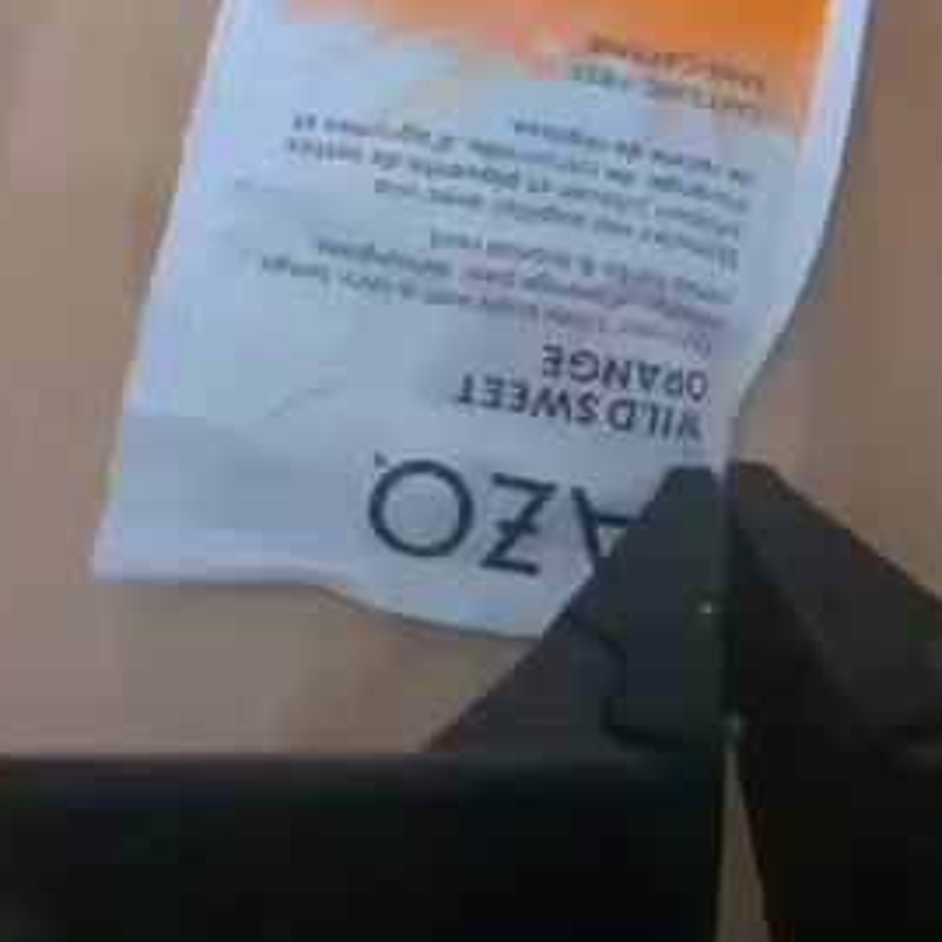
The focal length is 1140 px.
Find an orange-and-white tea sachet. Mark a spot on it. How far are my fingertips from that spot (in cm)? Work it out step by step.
Where the fingertips would meet: pixel (728, 518), depth ≈ 10.9 cm
Orange-and-white tea sachet: pixel (506, 215), depth ≈ 11.5 cm
Ahead = object depth - fingertip depth = 11.5 - 10.9 = 0.6 cm
Right of the fingertips ≈ -2.2 cm
Down from the fingertips ≈ -3.0 cm
Total distance = √(ahead² + right² + down²) = √(0.6² + (-2.2)² + (-3.0)²) = 3.8 cm
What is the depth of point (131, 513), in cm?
11.1
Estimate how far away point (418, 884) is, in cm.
3.5
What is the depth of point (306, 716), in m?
0.105
